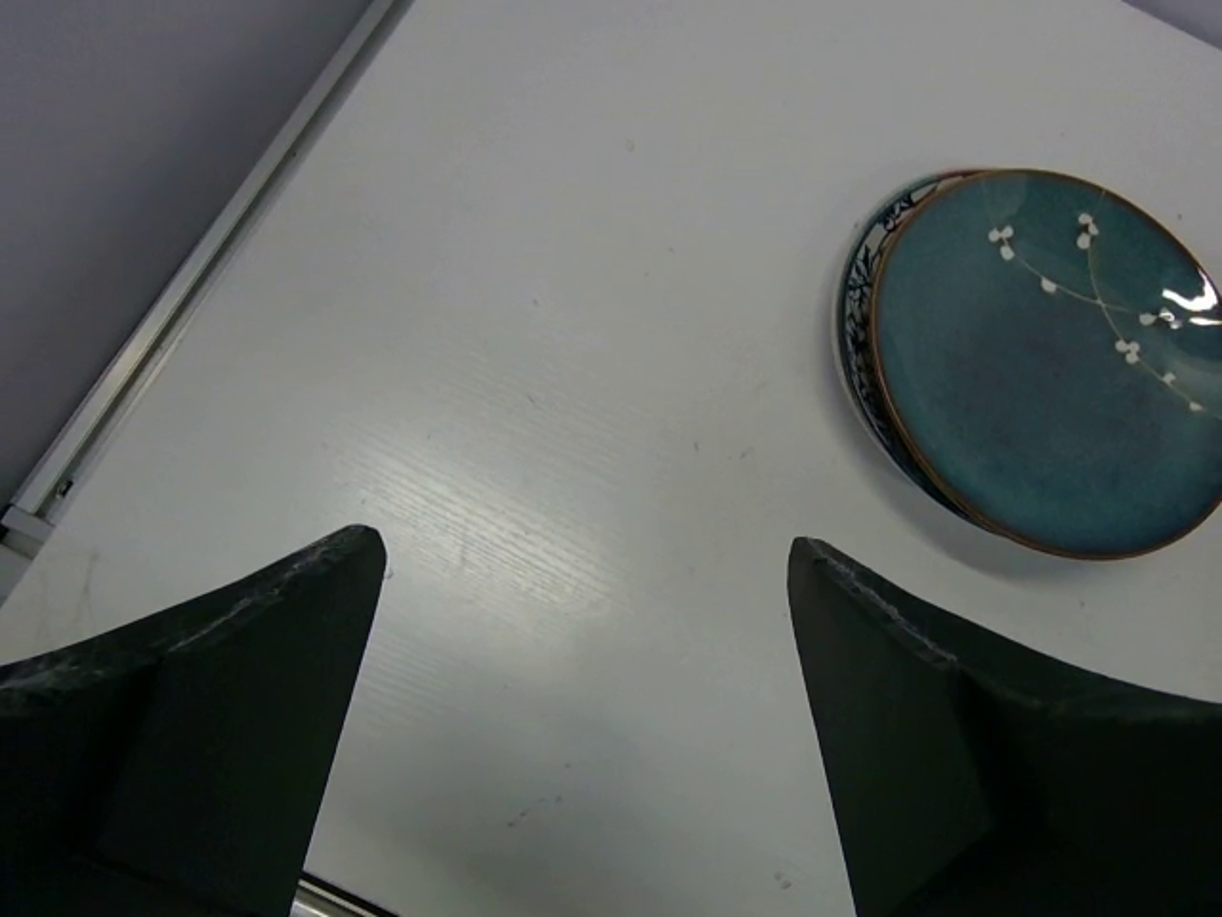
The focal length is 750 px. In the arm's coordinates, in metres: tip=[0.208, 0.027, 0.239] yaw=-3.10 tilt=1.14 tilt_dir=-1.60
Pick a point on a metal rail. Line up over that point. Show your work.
Metal rail: pixel (172, 323)
Spot straight below the gripper: (531, 614)
Offset right in the picture ≈ -0.196 m
Offset up in the picture ≈ 0.149 m
Picture right, in the arm's axes = (cos(yaw), sin(yaw)) = (cos(-3.10), sin(-3.10)) = (-0.999, -0.042)
Picture up, in the arm's axes = (-sin(yaw), cos(yaw)) = (0.042, -0.999)
Move = offset right × picture right + offset up × picture up = -0.196 × (-0.999, -0.042) + 0.149 × (0.042, -0.999) = (0.202, -0.141) m
Goal = tip + move = (0.208, 0.027) + (0.202, -0.141) = (0.410, -0.114) m
Distance to move = √(0.202² + (-0.141)²) = 0.246 m
Lined up before the move (within 0.02 m)? 0.246 ≥ 0.02, so no
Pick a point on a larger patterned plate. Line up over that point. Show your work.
Larger patterned plate: pixel (860, 289)
Spot straight below the gripper: (531, 614)
Offset right in the picture ≈ 0.163 m
Offset up in the picture ≈ 0.166 m
Picture right, in the arm's axes = (cos(yaw), sin(yaw)) = (cos(-3.10), sin(-3.10)) = (-0.999, -0.042)
Picture up, in the arm's axes = (-sin(yaw), cos(yaw)) = (0.042, -0.999)
Move = offset right × picture right + offset up × picture up = 0.163 × (-0.999, -0.042) + 0.166 × (0.042, -0.999) = (-0.156, -0.173) m
Goal = tip + move = (0.208, 0.027) + (-0.156, -0.173) = (0.052, -0.146) m
Distance to move = √((-0.156)² + (-0.173)²) = 0.233 m
Lined up before the move (within 0.02 m)? 0.233 ≥ 0.02, so no
